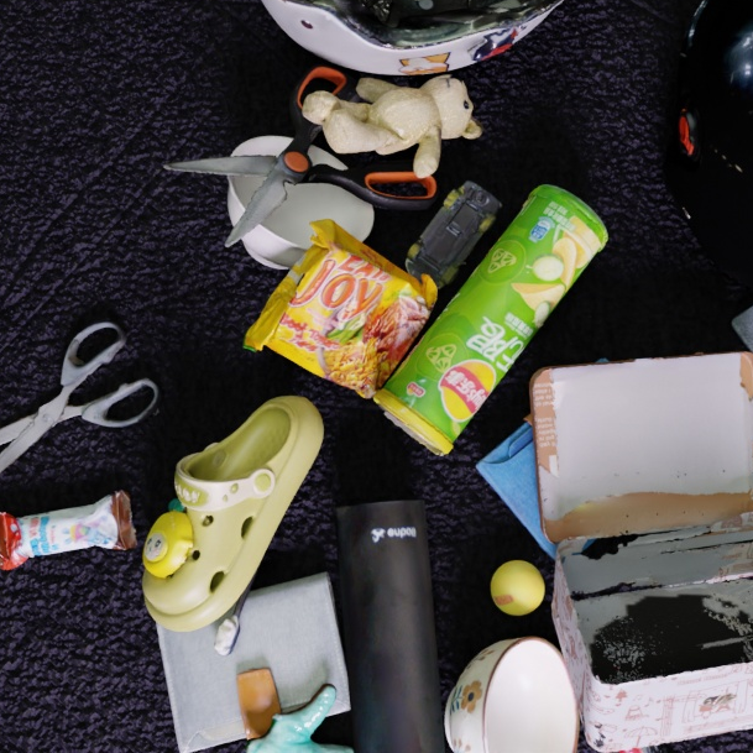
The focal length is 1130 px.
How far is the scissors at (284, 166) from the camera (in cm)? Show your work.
Opposite edges: (173, 170), (333, 68)
Physical span parallel to the image plane ≈ 14.5 cm
Apparent span = √((333 - 173)² + (170 - 68)²) = 190 px
Depth = focal length · physical span / apparent span = 1130 · 14.5 / 190 = 86.2 cm
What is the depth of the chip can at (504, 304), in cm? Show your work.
Opposite edges: (583, 201), (404, 432)
Physical span parallel to the image plane ≈ 22.4 cm
Apparent span = √((583 - 404)² + (432 - 201)²) = 292 px
Depth = focal length · physical span / apparent span = 1130 · 22.4 / 292 = 86.7 cm
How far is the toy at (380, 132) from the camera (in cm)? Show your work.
Opposite edges: (301, 113), (474, 108)
Physical span parallel to the image plane ≈ 13.3 cm
Apparent span = √((474 - 301)² + (113 - 108)²) = 173 px
Depth = focal length · physical span / apparent span = 1130 · 13.3 / 173 = 86.9 cm
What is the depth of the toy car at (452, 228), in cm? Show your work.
Opposite edges: (480, 186), (416, 277)
Physical span parallel to the image plane ≈ 8.9 cm
Apparent span = √((480 - 416)² + (277 - 186)²) = 111 px
Depth = focal length · physical span / apparent span = 1130 · 8.9 / 111 = 90.6 cm
